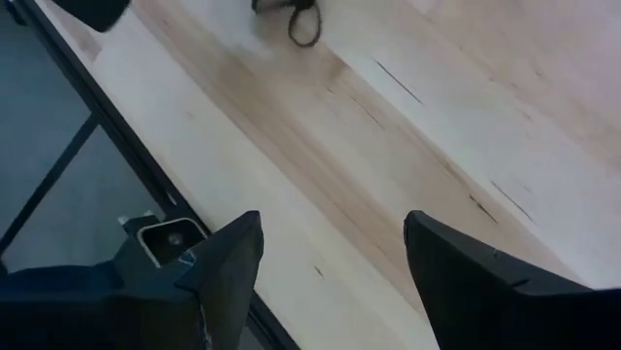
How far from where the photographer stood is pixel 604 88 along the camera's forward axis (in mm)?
144

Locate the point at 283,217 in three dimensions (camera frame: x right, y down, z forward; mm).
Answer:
(-16, 27, 197)

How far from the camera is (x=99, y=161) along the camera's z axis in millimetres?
1400

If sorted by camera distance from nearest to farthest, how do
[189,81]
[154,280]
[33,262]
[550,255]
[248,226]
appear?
[154,280]
[248,226]
[550,255]
[189,81]
[33,262]

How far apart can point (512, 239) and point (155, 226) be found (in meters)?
0.191

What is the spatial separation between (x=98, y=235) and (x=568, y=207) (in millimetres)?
1645

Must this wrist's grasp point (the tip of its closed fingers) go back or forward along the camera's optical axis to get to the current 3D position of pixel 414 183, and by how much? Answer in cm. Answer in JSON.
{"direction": "forward", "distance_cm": 6.2}

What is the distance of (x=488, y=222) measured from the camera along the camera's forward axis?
15.9cm

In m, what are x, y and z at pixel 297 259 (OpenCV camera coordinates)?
(-0.007, 0.052, 0.193)

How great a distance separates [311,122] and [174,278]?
0.470ft

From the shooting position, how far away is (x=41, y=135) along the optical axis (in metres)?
1.522

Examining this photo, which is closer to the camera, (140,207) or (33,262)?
(140,207)

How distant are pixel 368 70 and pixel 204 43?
0.119m

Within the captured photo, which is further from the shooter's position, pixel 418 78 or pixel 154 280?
pixel 418 78

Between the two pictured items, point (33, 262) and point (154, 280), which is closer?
point (154, 280)

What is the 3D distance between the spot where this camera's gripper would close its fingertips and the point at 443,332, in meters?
0.043

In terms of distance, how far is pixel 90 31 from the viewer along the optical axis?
0.260 m

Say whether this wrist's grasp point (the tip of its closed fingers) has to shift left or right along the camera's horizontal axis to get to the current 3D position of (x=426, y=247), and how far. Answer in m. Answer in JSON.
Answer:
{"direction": "right", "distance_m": 0.023}

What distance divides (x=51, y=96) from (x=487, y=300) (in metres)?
1.961

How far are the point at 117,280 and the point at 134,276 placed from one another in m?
0.012

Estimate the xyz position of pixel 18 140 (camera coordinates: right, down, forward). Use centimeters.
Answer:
(-146.4, -16.8, 157.8)

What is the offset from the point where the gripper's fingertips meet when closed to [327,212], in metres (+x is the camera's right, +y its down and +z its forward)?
(0.000, 0.004, 0.078)

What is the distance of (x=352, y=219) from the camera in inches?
7.19

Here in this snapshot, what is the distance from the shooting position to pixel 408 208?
17.2cm

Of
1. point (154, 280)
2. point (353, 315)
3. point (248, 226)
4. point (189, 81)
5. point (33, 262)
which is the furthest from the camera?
point (33, 262)

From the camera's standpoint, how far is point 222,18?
0.708 feet

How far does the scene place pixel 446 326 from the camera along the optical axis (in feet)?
0.266
